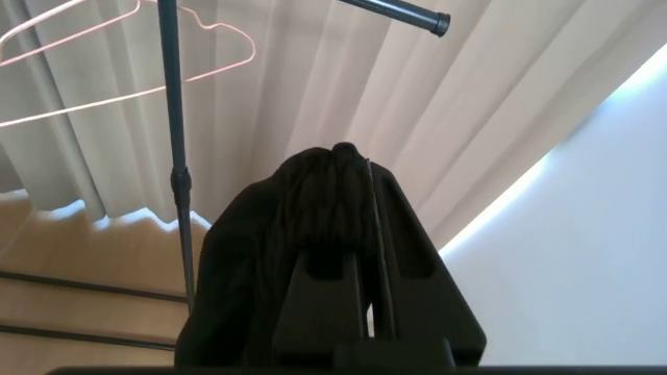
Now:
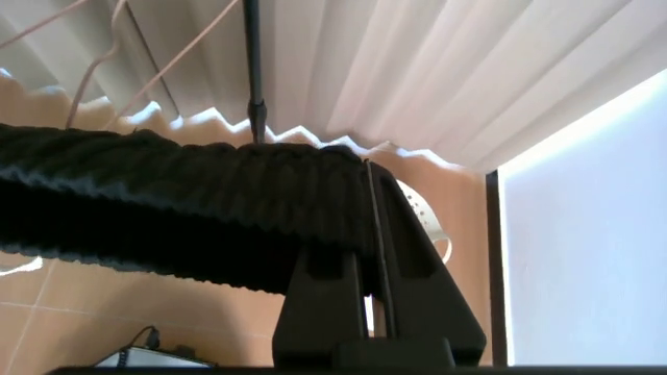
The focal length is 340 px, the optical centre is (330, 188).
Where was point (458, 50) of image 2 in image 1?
[379, 149]
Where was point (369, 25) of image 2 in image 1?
[299, 125]
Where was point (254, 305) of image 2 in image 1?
out of view
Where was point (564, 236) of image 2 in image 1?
[501, 325]
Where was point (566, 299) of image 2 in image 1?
out of view
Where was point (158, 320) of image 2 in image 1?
out of view
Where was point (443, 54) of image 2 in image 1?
[367, 152]
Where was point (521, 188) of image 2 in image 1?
[456, 280]
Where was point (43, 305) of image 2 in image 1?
out of view
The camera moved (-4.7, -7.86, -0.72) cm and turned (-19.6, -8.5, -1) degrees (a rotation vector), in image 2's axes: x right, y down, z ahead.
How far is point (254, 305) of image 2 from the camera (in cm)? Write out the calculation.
In image 1: out of view, so can't triangulate
Depth ≈ 122.8 cm
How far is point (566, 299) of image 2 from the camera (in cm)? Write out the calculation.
In image 1: out of view, so can't triangulate
Depth ≈ 103.6 cm
